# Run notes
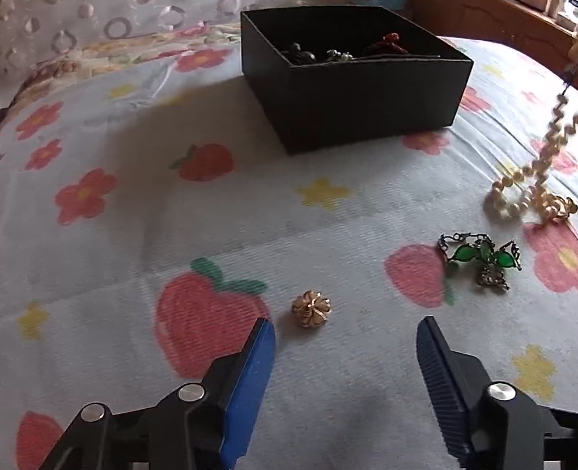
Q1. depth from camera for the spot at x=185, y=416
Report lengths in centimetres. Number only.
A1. 7.0

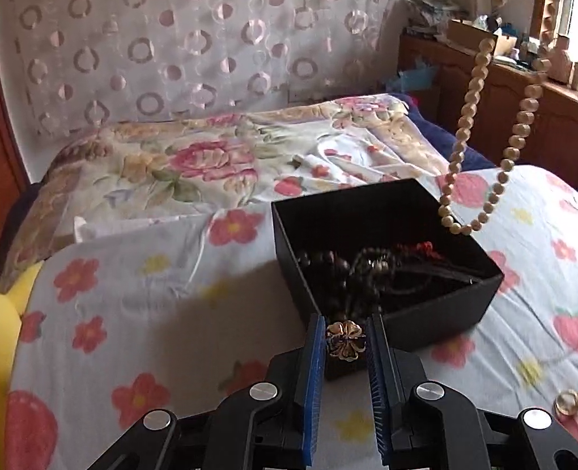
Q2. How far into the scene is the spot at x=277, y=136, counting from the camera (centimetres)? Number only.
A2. 114.4

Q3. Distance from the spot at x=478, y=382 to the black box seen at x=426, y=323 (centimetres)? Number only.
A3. 6.2

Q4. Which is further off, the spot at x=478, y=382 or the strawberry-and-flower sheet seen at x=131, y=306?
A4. strawberry-and-flower sheet seen at x=131, y=306

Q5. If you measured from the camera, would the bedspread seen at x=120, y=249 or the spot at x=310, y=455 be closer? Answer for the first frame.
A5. spot at x=310, y=455

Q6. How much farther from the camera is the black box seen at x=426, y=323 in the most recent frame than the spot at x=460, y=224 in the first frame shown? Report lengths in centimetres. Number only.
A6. 2.9

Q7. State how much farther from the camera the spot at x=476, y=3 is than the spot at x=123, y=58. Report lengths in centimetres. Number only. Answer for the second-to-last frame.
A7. 23.3

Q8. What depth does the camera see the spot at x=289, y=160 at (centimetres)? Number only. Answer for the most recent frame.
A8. 100.6

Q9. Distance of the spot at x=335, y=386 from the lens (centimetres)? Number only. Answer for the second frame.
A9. 20.8

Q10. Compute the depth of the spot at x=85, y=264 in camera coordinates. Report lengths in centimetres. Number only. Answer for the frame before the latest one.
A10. 15.5

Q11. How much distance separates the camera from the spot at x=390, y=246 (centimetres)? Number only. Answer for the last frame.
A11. 30.5

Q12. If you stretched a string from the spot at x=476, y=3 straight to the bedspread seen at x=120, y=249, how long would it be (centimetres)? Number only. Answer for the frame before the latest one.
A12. 177.3

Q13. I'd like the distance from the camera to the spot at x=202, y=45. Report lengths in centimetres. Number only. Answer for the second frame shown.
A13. 168.8

